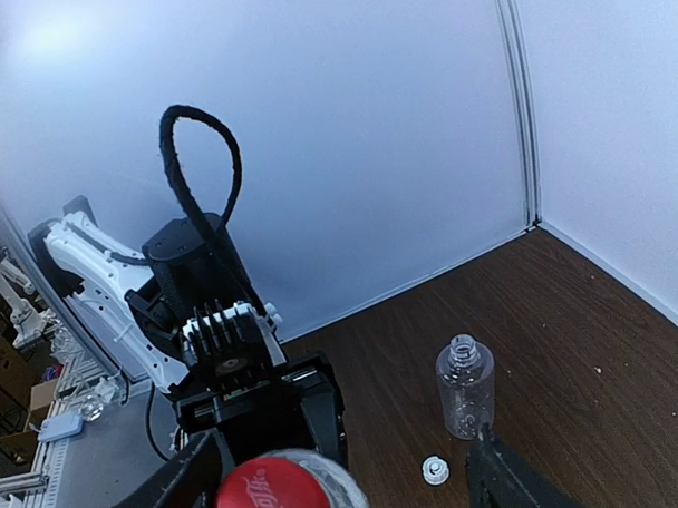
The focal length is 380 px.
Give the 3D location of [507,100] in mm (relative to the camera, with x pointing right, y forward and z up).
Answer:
(346, 680, 314)

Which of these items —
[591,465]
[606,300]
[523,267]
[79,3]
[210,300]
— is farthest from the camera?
[523,267]

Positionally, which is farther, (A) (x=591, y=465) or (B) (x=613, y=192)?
(B) (x=613, y=192)

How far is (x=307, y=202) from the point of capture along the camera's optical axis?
659mm

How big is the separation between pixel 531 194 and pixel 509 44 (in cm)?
34.1

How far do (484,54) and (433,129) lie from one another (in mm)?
190

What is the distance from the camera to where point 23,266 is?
1.756ft

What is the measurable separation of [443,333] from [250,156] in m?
0.438

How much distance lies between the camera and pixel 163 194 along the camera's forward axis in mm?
579

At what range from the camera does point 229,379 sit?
0.179 metres

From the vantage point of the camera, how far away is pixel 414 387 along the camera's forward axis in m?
0.550

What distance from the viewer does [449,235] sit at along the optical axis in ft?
2.562

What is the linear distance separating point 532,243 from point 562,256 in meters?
0.079

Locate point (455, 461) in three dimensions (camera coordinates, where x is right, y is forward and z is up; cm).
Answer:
(15.2, 42.6, -27.0)

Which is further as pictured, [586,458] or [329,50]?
[329,50]

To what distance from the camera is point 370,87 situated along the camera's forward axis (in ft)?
1.965

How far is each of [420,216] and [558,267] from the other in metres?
0.294

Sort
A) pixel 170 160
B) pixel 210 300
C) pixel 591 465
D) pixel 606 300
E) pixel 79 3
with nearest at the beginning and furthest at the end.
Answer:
1. pixel 170 160
2. pixel 210 300
3. pixel 591 465
4. pixel 79 3
5. pixel 606 300

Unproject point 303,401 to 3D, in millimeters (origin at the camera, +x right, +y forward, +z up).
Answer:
(-20, 200, -82)

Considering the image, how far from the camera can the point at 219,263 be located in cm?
23.5

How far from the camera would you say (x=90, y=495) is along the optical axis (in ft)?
1.630

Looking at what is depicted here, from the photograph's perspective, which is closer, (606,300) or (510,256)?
(606,300)

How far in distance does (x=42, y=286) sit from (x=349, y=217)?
611 mm
